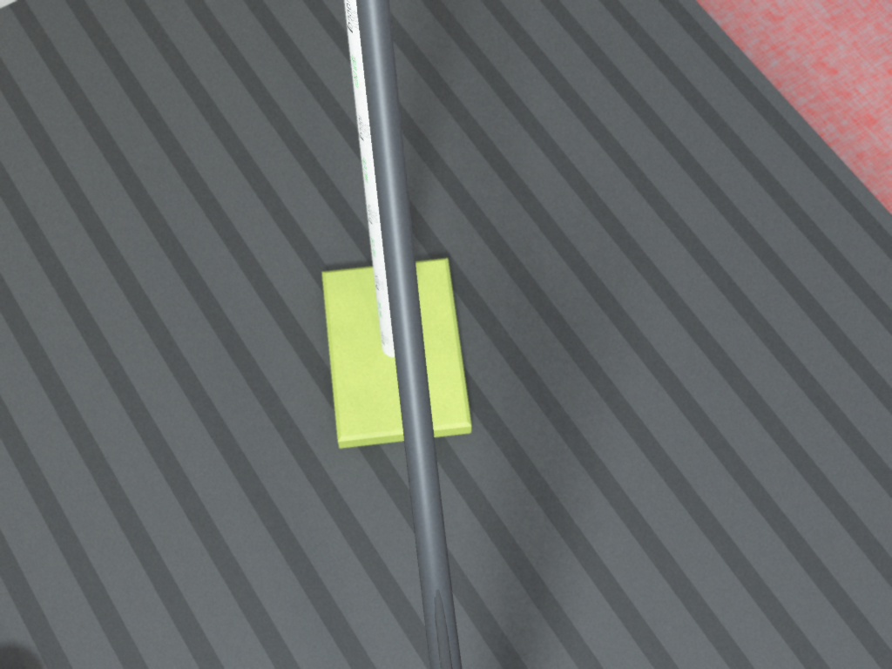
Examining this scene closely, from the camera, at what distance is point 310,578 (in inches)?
25.00

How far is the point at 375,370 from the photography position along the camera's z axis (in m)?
0.666

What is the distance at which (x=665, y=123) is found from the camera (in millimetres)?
750

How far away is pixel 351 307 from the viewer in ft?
2.237

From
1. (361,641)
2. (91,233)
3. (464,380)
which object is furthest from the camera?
(91,233)

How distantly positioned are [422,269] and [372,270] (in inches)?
1.11

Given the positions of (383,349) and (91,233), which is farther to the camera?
(91,233)

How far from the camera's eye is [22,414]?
671 millimetres

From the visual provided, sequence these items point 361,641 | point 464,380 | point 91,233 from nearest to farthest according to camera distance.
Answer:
point 361,641 → point 464,380 → point 91,233

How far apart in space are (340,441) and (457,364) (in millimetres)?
77

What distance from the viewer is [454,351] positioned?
26.42 inches

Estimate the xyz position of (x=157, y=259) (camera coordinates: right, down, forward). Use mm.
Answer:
(-168, -44, 710)

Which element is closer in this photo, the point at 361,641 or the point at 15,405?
the point at 361,641

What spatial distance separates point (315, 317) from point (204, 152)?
0.132 meters

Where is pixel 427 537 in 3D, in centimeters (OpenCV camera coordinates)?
(-0.5, 5.6, 33.8)

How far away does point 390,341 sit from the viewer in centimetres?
65.0

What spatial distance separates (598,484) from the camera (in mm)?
656

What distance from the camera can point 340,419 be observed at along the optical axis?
2.148ft

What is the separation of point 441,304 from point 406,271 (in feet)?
1.146

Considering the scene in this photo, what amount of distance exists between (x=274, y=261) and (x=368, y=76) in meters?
0.399

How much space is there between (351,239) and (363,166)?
0.221 meters

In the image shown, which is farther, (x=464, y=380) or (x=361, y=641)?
(x=464, y=380)

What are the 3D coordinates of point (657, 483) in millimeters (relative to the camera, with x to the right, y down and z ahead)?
(114, 80, 657)
